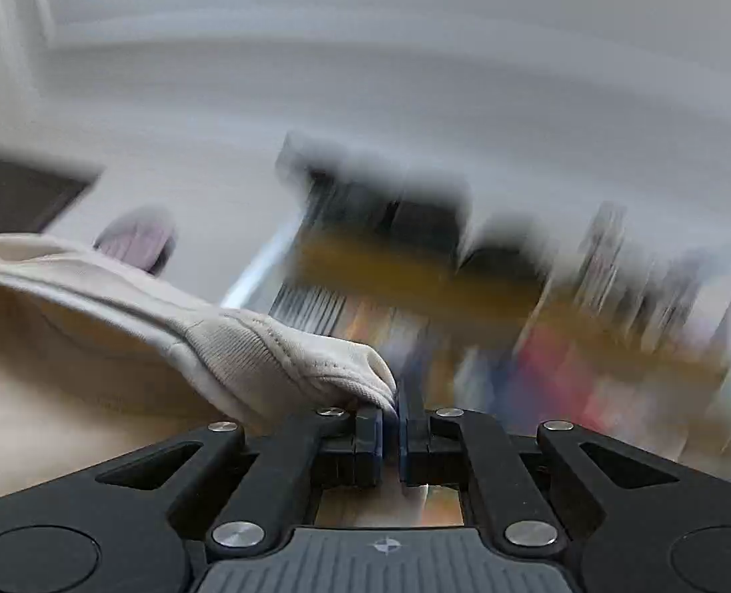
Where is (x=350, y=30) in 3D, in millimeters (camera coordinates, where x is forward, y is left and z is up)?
(1042, 40, 616)

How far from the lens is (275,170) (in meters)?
1.309

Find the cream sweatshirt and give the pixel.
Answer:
[134,348]

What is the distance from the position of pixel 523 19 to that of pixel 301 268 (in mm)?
677

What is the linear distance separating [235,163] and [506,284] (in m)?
0.880

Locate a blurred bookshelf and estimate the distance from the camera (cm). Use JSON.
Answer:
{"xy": [501, 281], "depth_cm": 84.5}

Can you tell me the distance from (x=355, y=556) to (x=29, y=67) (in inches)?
91.98

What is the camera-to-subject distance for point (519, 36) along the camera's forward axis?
892 mm

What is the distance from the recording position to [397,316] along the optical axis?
87.6 cm

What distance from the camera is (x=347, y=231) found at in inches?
36.79

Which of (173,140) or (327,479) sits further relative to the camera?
(173,140)

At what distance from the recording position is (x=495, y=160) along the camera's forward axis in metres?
1.106

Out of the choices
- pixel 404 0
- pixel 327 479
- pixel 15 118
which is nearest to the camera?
pixel 327 479

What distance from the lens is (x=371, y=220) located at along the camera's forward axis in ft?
3.065

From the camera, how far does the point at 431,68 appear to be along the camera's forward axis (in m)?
1.026

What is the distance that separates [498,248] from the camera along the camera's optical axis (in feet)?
2.903

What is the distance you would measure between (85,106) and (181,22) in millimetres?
706

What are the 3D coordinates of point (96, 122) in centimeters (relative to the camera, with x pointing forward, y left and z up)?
(160.3, 102.6, 64.3)
